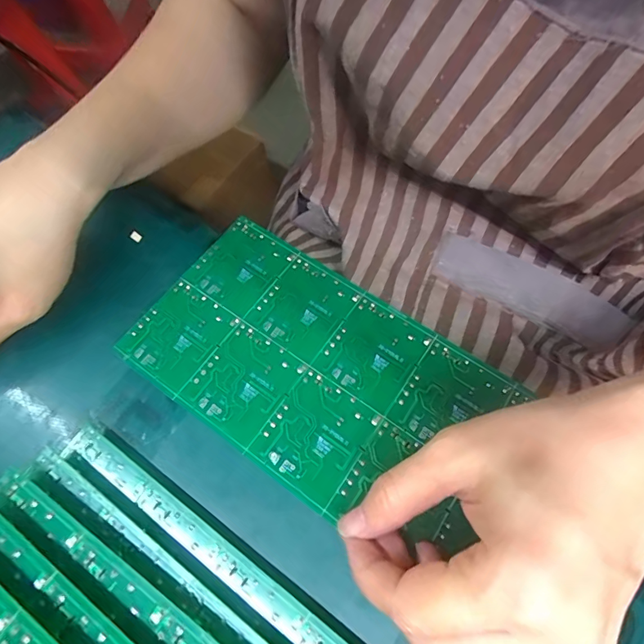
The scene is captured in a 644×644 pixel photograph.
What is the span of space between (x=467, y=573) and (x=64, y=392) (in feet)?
0.70

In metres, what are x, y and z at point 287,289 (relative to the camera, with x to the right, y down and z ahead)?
(-0.019, -0.019, 0.235)

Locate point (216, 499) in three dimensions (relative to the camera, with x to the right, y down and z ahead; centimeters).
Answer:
(-5.1, 8.6, 20.0)

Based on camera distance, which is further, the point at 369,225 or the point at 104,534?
the point at 369,225

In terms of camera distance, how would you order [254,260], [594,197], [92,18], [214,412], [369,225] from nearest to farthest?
[594,197]
[214,412]
[254,260]
[369,225]
[92,18]

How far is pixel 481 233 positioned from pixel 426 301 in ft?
0.18

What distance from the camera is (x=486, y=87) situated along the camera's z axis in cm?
18.2

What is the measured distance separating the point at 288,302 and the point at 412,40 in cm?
13.6

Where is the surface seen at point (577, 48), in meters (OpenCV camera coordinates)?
(0.101, -0.108, 0.163)

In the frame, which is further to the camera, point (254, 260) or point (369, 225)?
point (369, 225)

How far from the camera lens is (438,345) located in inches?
8.64

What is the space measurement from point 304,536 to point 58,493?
11.2 centimetres

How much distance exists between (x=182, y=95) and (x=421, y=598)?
0.954 feet

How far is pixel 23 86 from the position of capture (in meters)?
0.29

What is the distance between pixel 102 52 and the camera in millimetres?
1230

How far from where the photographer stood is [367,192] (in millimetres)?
291

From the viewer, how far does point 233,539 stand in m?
0.19

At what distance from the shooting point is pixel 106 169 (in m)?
0.22

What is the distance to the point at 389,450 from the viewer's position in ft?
0.65

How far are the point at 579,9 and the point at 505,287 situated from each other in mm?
142

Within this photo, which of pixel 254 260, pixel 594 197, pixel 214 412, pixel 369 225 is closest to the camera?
pixel 594 197

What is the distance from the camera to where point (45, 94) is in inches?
12.37

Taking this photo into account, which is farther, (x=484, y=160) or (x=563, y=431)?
(x=484, y=160)
